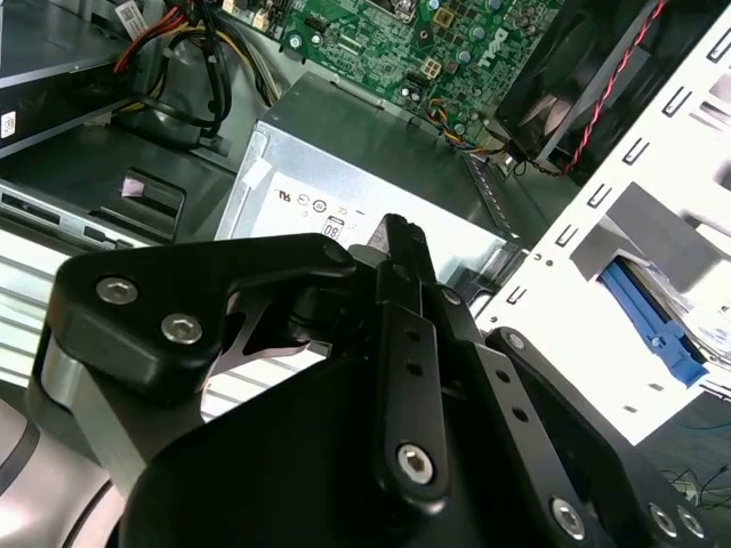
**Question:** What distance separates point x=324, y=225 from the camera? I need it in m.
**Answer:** 0.223

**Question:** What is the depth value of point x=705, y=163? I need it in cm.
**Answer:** 35.1

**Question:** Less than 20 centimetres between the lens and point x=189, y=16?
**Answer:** No.

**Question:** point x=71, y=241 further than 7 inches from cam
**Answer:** Yes.

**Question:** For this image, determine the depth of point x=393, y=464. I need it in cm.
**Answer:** 6.0

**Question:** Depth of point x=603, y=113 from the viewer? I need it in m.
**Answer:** 0.190

